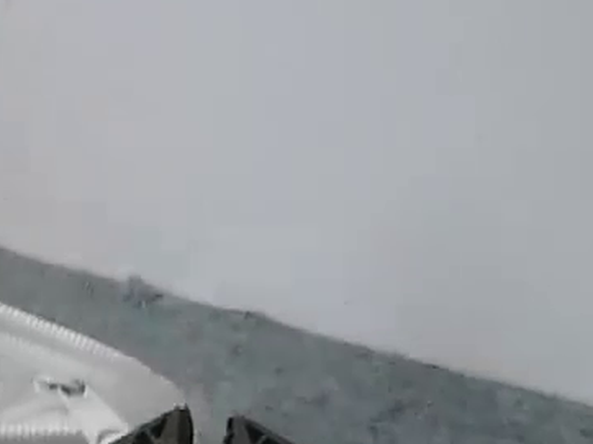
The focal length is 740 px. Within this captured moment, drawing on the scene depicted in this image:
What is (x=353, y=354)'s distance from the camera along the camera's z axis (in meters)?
0.51

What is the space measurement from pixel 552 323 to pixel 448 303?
64 mm

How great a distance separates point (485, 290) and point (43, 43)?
1.196 ft

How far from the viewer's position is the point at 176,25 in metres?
0.49

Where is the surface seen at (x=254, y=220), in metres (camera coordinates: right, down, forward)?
(-0.030, -0.001, 0.529)

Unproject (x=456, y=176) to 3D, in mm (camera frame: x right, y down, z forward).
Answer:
(93, -26, 442)

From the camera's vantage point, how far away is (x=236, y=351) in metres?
0.52

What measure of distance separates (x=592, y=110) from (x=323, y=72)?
152mm

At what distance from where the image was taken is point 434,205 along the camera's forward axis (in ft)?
1.50

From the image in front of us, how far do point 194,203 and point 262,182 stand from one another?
0.220 ft

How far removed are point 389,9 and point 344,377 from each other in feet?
0.76

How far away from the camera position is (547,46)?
1.289 ft

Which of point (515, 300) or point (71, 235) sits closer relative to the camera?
point (515, 300)

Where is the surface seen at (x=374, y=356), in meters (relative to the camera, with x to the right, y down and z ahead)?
(0.054, 0.092, 0.505)

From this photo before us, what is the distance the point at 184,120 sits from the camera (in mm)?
522

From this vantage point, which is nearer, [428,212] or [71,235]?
[428,212]

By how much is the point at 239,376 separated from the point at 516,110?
24.0 centimetres

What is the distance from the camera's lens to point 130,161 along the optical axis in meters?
0.56

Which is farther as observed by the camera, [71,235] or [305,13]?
[71,235]

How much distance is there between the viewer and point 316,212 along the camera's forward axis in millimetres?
500

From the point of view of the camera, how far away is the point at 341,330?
0.53 meters
